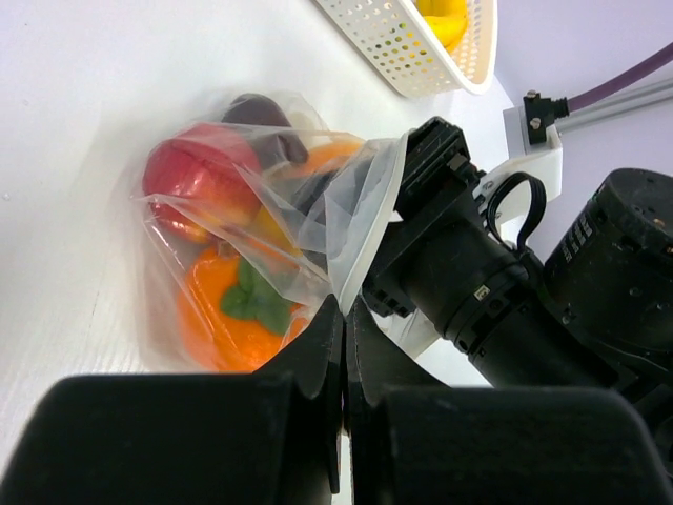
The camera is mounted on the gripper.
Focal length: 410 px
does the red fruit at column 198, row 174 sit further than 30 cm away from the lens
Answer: No
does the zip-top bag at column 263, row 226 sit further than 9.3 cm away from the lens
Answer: Yes
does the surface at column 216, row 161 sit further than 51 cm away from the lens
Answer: No
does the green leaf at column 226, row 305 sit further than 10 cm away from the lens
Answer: Yes
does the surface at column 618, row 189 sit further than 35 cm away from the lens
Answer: No
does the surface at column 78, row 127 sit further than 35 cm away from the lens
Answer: No
